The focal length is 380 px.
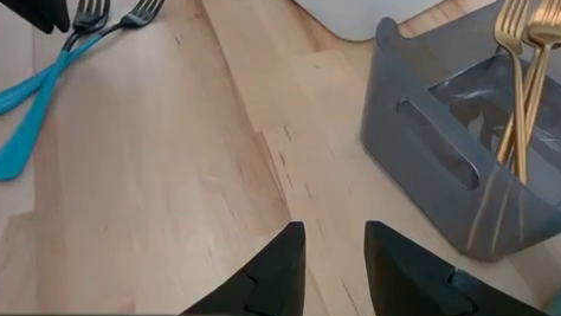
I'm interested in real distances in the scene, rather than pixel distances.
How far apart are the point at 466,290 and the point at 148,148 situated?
231mm

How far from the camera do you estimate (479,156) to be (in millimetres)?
169

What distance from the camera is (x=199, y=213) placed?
233 mm

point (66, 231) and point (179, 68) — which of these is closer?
point (66, 231)

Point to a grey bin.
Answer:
[492,141]

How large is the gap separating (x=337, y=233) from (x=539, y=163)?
158 millimetres

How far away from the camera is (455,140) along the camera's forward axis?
0.584 feet

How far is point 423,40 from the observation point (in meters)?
0.25

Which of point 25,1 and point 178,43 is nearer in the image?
point 25,1

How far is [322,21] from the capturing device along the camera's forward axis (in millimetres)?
335

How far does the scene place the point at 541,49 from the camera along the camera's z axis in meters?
0.26

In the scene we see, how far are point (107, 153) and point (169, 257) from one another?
88mm

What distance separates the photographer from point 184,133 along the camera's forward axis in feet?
0.88

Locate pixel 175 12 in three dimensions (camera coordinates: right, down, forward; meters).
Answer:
(-0.092, -0.128, 0.348)

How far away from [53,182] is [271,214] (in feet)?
0.45

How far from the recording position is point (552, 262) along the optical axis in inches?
8.55

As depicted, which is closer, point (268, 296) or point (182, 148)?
point (268, 296)

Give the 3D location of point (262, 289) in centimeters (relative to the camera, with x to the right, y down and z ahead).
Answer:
(-0.3, 2.3, 6.6)
